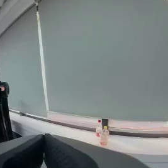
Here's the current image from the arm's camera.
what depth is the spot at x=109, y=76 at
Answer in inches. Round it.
around 50 in

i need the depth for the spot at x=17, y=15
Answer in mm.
around 1574 mm

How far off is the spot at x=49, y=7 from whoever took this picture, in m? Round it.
around 1.40 m

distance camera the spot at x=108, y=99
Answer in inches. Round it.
around 51 in

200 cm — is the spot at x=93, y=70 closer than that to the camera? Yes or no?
yes

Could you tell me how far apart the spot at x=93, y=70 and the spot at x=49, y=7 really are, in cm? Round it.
around 137 cm

